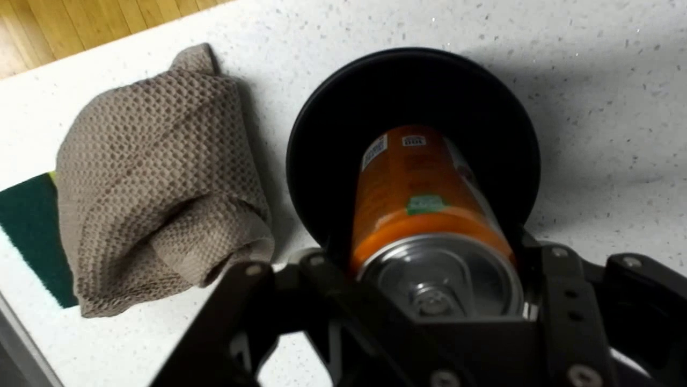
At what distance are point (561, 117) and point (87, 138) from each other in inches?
11.02

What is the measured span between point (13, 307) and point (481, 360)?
468mm

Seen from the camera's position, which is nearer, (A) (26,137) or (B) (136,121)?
(B) (136,121)

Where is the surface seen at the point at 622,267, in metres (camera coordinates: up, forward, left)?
(-0.023, 0.113, -0.080)

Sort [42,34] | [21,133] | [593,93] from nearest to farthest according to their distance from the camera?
[593,93] < [21,133] < [42,34]

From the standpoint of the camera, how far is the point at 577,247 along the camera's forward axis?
9.97 inches

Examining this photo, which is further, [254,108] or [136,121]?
[254,108]

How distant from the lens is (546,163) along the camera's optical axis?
23.7 cm

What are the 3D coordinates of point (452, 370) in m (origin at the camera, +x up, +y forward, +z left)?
(-0.032, 0.070, -0.019)

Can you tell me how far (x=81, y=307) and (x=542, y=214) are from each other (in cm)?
32.4

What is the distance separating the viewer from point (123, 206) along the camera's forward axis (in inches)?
8.72

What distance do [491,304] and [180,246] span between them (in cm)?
17.7

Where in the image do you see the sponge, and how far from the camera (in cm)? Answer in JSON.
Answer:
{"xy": [38, 236], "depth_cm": 31.1}

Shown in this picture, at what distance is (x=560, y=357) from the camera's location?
0.072 metres

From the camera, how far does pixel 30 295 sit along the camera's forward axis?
0.369 meters

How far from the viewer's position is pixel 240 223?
8.96 inches

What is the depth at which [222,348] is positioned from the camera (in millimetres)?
86

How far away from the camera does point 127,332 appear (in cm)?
36.4
